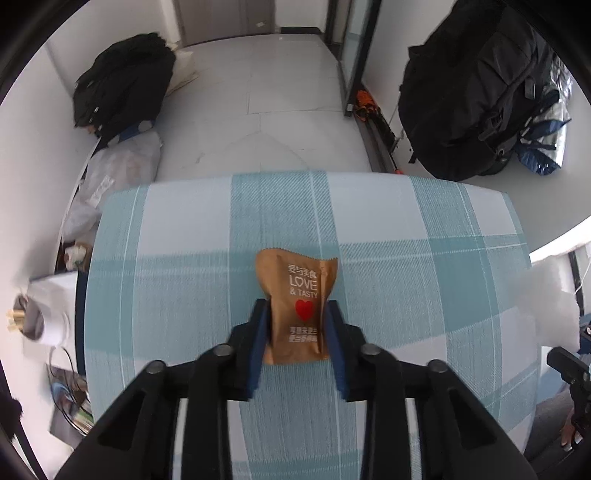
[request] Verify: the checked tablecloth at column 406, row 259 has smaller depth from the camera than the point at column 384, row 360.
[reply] No.
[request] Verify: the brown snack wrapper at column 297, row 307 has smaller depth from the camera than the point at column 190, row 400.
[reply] No.
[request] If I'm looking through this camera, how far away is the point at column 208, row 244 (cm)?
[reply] 14.4
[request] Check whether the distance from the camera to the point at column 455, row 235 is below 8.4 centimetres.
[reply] No.
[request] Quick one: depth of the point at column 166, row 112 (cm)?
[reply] 80.8
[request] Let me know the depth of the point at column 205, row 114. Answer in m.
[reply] 0.795
